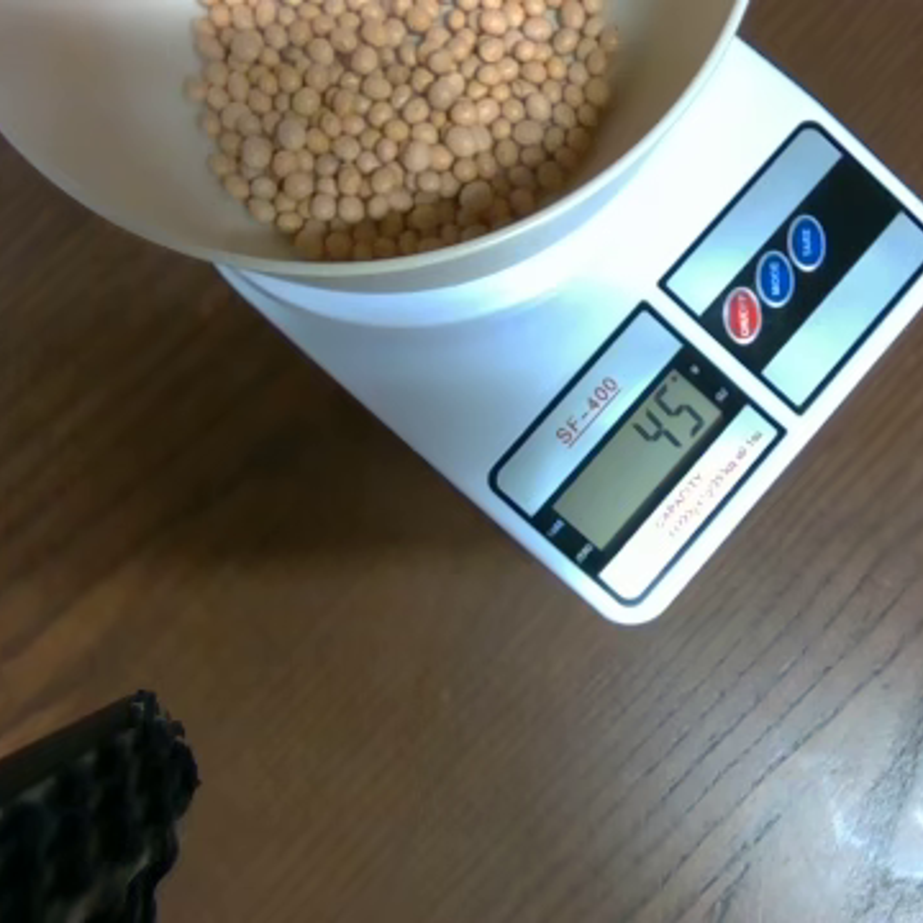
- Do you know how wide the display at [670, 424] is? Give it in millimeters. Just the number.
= 20
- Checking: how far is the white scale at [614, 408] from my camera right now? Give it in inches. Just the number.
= 9
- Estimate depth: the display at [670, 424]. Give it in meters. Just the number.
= 0.24
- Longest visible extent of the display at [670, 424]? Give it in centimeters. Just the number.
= 5
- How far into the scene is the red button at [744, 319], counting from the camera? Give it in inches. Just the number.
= 10
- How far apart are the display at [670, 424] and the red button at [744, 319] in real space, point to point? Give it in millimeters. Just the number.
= 38
